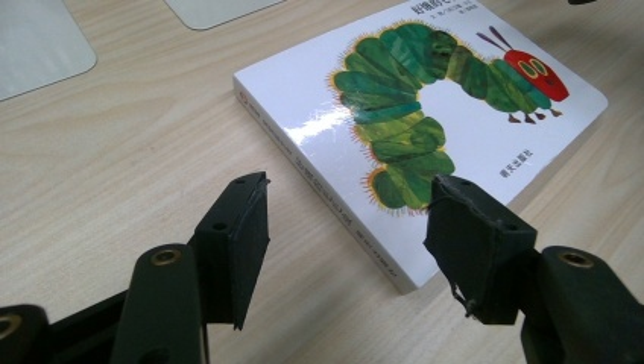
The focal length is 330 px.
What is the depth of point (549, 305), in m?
0.061
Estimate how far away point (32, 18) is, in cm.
18.1
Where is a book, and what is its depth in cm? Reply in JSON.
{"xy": [419, 94], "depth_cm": 17.1}
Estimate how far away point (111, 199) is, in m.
0.140
